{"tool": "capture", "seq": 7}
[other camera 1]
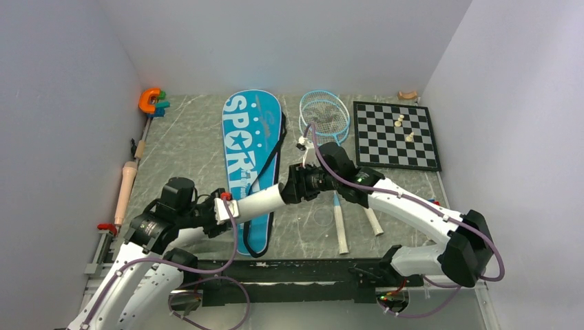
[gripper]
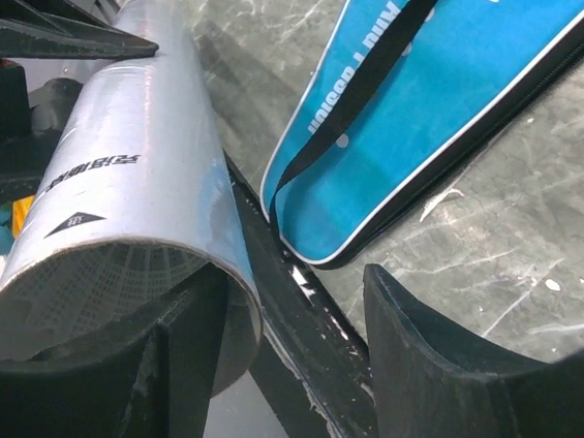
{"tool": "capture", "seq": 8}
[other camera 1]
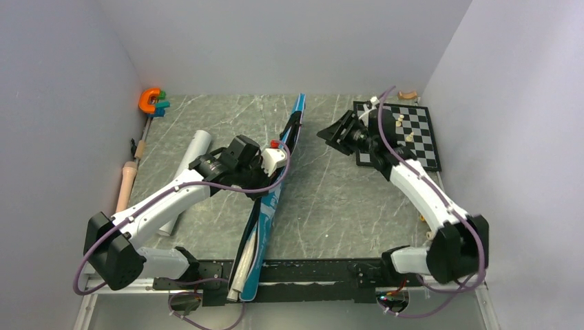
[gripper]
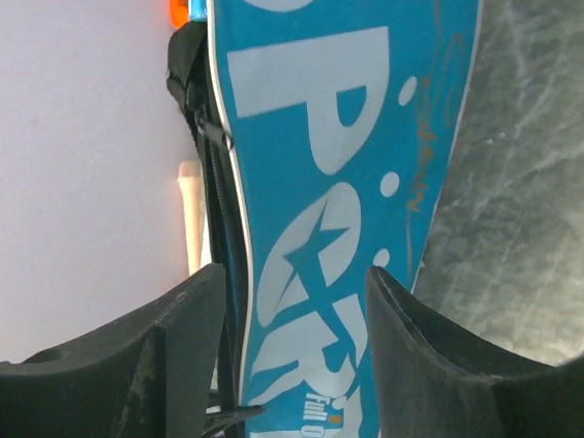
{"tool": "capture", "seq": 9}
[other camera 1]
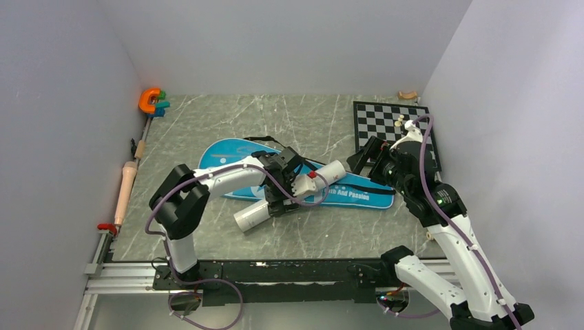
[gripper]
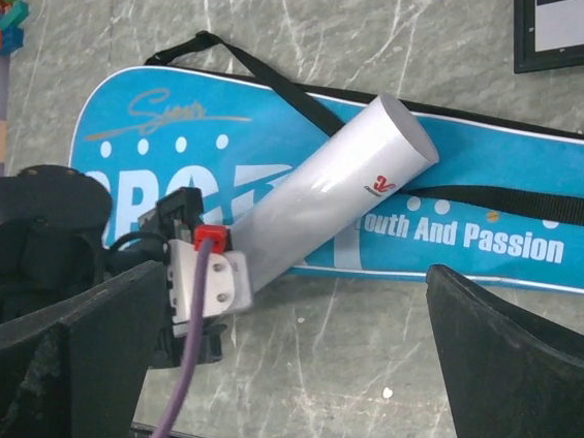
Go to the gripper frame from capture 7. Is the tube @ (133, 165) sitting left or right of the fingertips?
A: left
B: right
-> A: left
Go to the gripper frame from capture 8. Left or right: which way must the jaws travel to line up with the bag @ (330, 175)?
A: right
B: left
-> A: right
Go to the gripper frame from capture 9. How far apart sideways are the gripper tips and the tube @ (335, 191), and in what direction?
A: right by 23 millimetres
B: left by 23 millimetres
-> A: right by 23 millimetres
